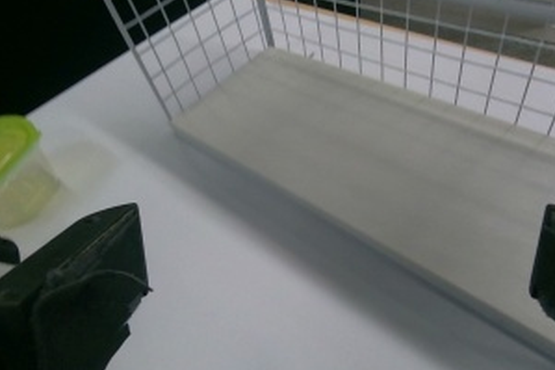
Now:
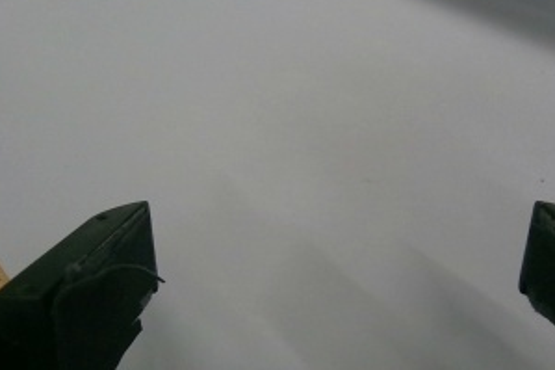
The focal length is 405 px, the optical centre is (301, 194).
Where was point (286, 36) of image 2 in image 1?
[254, 336]
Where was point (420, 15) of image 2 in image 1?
[346, 321]
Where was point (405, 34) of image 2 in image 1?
[335, 339]
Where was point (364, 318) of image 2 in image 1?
out of view
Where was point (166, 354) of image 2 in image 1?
out of view
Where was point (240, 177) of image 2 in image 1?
out of view
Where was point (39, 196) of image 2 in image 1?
out of view
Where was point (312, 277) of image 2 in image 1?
out of view
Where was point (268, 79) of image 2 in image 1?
out of view
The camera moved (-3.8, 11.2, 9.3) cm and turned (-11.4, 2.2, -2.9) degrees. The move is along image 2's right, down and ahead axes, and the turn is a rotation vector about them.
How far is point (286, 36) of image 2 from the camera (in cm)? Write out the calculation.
In image 1: (254, 336)
Lens distortion: small
Corrected for the turn = (254, 336) rotated by (11.4, -2.2, 2.9) degrees = (236, 248)
Disparity in y = 248 - 36 = 212 px
Pixels from centre = 248 - 194 = 54 px
Depth = (focal length × move down - pixels from centre × move ahead) / disparity = (405 × 11.2 - 54 × 9.3) / 212 = (4536 - 502.2) / 212 = 4033.8 / 212 = 19.0 cm
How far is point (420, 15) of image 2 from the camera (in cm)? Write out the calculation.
In image 1: (346, 321)
Lens distortion: small
Corrected for the turn = (346, 321) rotated by (11.4, -2.2, 2.9) degrees = (325, 238)
Disparity in y = 238 - 15 = 223 px
Pixels from centre = 238 - 194 = 44 px
Depth = (focal length × move down - pixels from centre × move ahead) / disparity = (405 × 11.2 - 44 × 9.3) / 223 = (4536 - 409.2) / 223 = 4126.8 / 223 = 18.5 cm
